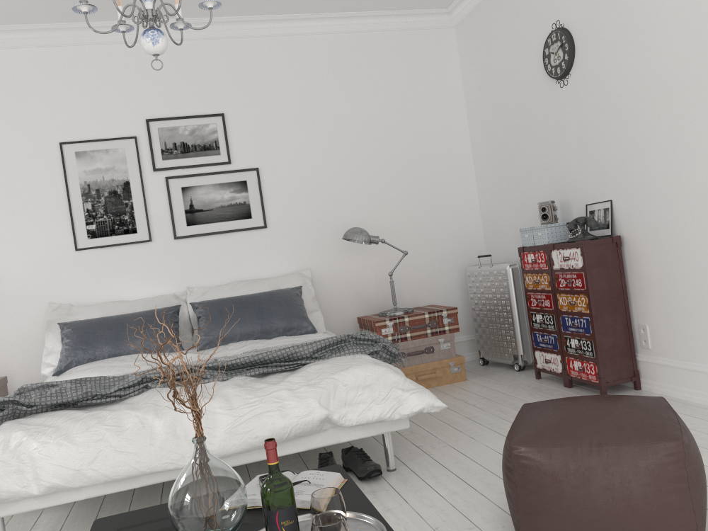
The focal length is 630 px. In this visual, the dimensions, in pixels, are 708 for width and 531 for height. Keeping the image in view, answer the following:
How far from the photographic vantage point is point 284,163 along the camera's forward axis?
5.09 m

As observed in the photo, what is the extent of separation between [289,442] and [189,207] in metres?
2.65

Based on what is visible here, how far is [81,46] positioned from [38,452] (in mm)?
3363

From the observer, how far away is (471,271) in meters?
5.10

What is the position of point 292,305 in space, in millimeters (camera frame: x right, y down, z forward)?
(-440, 284, 4465)

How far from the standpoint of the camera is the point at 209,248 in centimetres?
492

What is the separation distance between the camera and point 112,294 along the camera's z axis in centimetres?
474

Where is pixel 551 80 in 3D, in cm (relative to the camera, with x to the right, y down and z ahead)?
(133, -125, 423)

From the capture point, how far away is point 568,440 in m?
1.95

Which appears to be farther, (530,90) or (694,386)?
(530,90)

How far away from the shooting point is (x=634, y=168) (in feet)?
11.8

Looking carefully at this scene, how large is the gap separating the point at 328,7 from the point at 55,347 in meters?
3.27

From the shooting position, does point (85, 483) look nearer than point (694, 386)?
Yes

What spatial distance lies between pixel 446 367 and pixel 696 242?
6.50 feet

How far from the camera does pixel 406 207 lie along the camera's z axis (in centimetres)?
534

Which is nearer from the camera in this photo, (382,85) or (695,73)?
(695,73)

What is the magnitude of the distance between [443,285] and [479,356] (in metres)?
0.68

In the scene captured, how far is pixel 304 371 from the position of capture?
2.96 m

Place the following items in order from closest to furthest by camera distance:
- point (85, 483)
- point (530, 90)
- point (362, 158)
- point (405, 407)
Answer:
point (85, 483)
point (405, 407)
point (530, 90)
point (362, 158)

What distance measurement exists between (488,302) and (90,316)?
9.70ft

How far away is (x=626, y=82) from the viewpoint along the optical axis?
355 cm

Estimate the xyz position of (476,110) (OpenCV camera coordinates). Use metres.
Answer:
(1.04, -1.32, 5.32)

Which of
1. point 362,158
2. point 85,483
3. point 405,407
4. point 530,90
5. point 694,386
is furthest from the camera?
point 362,158
